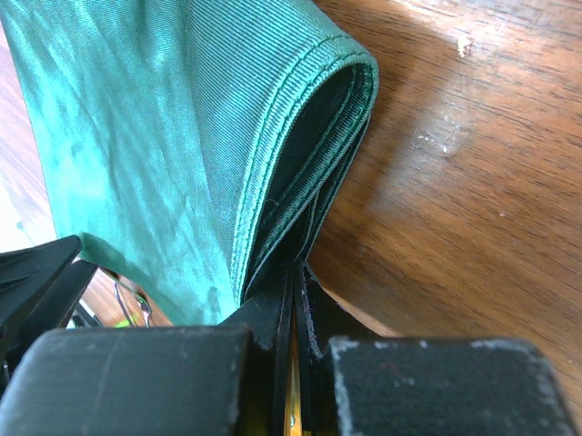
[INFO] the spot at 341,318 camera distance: 85 mm
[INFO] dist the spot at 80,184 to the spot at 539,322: 286 mm
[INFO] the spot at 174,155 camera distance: 172 mm
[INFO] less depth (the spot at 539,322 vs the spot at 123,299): the spot at 539,322
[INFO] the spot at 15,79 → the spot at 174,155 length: 221 mm
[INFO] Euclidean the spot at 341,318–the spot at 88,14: 178 mm
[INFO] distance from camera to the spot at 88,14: 163 mm
